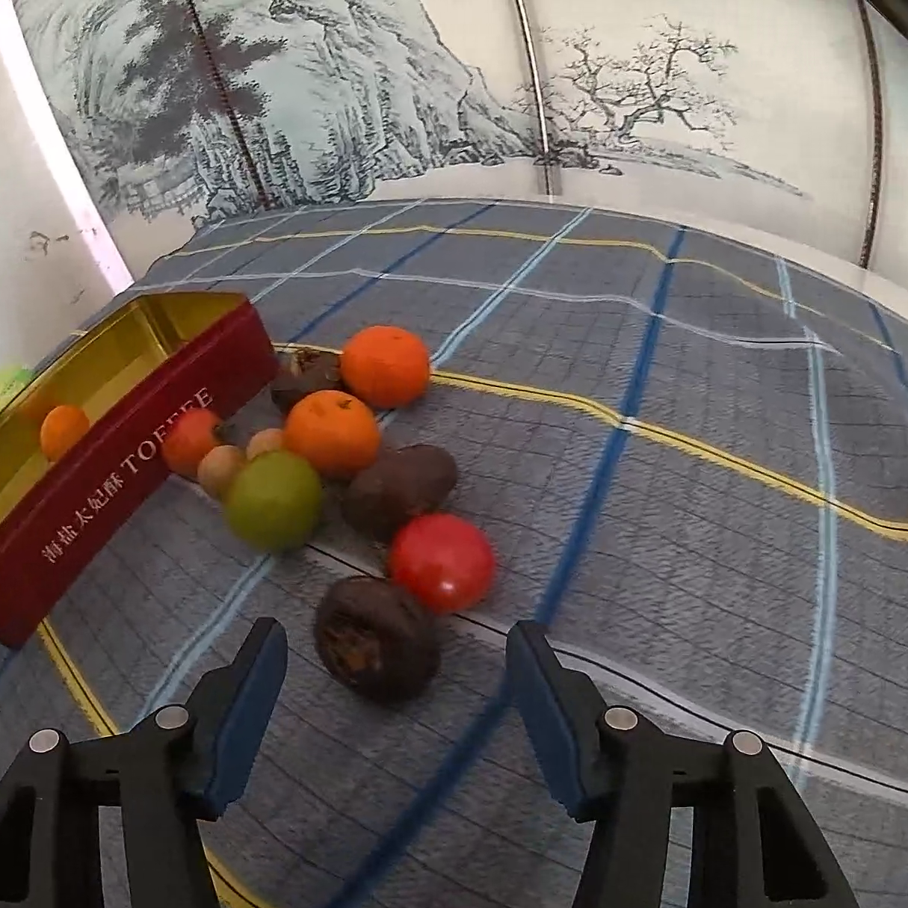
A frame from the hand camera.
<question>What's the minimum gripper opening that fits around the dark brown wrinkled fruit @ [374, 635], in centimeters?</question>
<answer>4</answer>
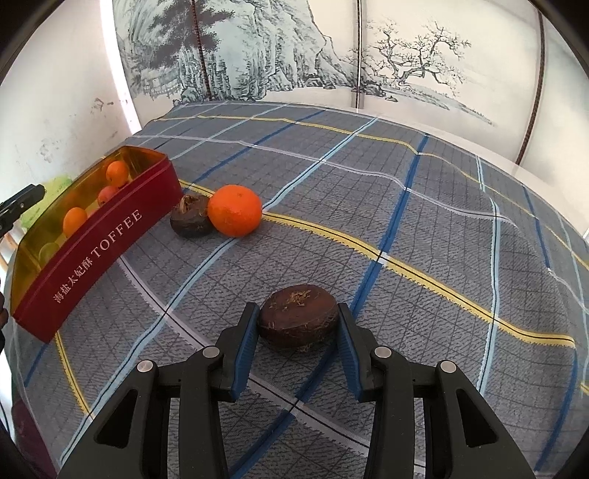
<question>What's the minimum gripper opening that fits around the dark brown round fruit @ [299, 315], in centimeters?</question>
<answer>4</answer>
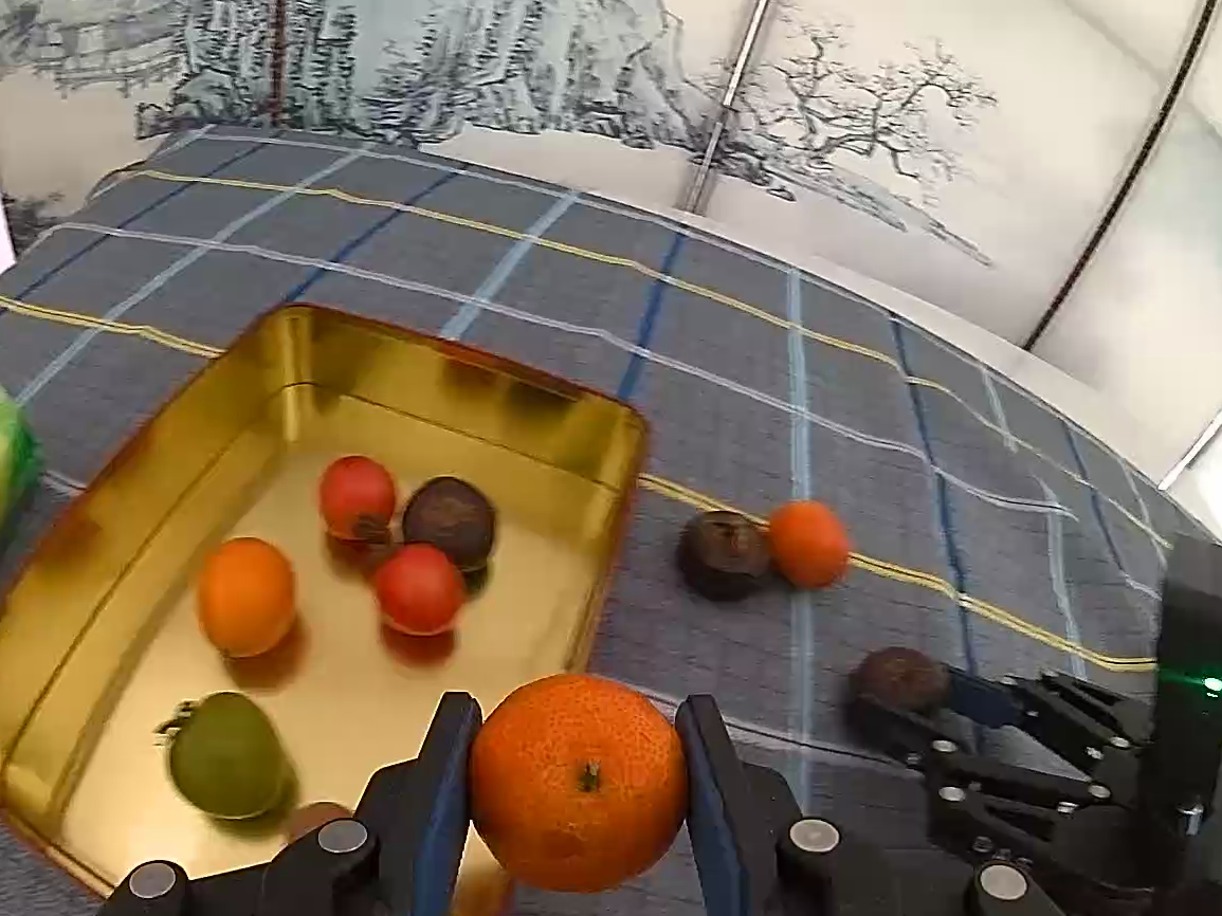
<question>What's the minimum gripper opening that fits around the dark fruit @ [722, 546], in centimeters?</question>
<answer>4</answer>
